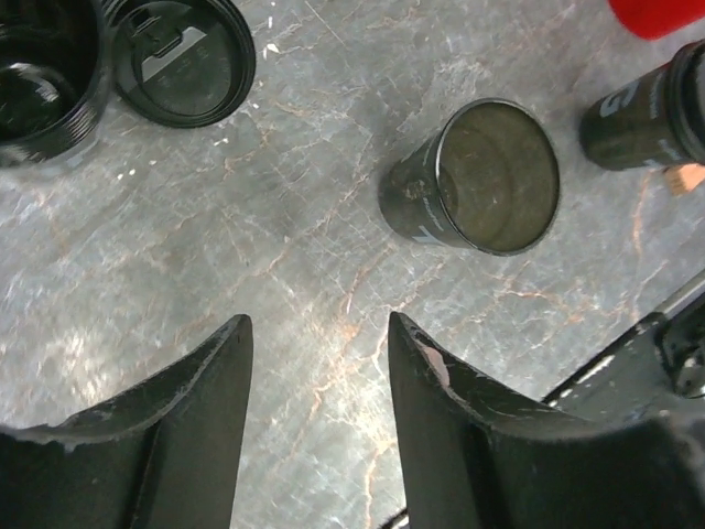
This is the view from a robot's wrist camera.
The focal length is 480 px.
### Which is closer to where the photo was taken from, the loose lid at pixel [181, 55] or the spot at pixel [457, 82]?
The loose lid at pixel [181, 55] is nearer the lens.

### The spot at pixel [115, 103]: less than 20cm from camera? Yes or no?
no

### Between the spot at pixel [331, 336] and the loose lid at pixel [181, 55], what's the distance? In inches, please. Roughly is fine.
About 8in apart.

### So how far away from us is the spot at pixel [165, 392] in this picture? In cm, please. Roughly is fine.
The depth is 8cm.

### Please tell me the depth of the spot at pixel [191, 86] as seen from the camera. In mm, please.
The depth is 289mm.

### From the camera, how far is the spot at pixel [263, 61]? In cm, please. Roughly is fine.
I'd say 31cm.

